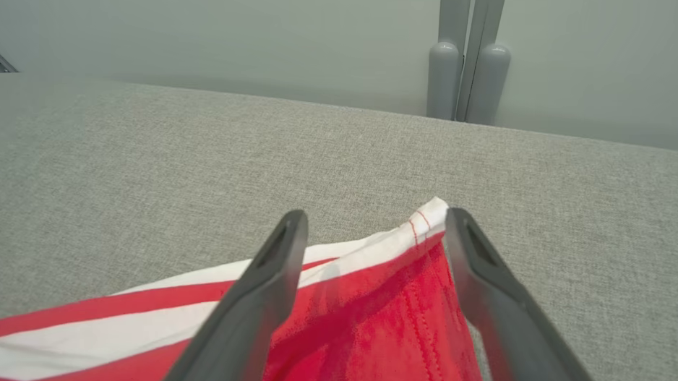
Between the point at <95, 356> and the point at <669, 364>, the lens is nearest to the point at <669, 364>.
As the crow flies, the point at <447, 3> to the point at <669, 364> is 0.42m.
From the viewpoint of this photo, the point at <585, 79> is 0.45m away.
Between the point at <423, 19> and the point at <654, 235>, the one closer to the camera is the point at <654, 235>.
